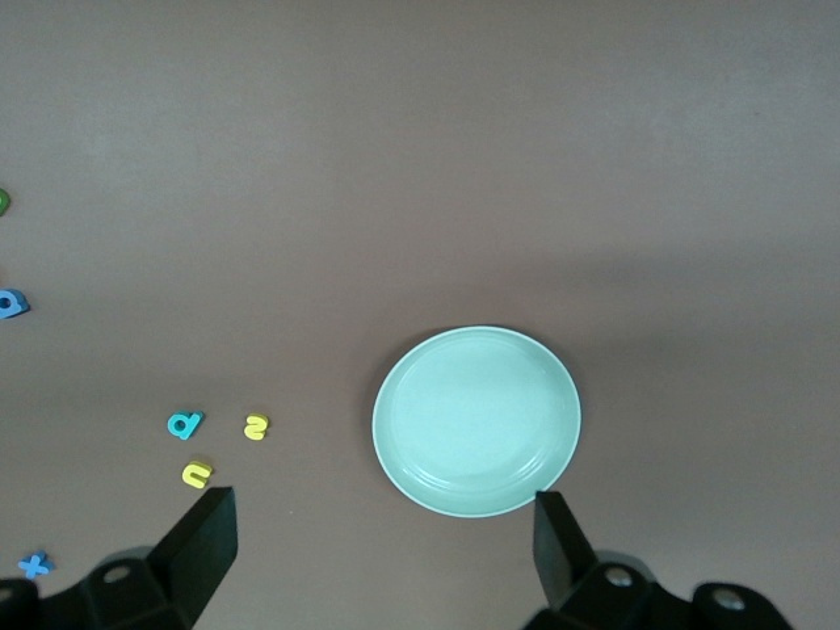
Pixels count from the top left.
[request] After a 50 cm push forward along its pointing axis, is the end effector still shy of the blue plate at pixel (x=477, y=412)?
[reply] no
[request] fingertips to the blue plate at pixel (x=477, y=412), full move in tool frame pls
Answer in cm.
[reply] right 6.7 cm, then down 7.3 cm, then forward 32.8 cm
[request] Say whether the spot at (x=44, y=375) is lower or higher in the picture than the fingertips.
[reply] higher
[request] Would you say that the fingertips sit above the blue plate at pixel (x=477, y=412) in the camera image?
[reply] no
